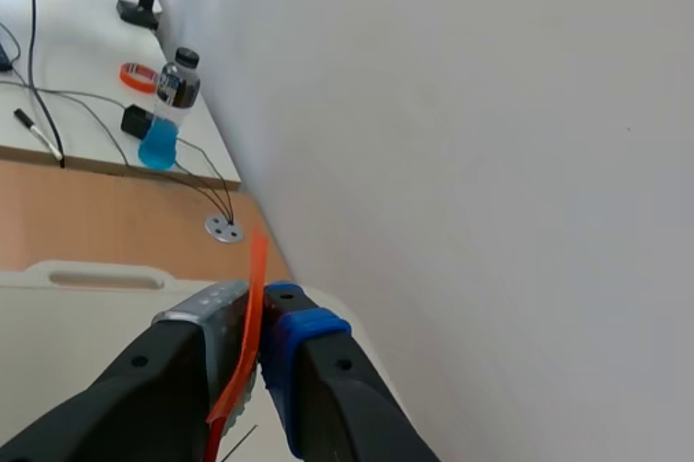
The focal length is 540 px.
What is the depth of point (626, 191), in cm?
50.5
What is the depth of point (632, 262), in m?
0.50
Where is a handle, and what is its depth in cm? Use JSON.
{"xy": [62, 273], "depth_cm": 48.6}
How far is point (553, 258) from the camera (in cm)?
56.5
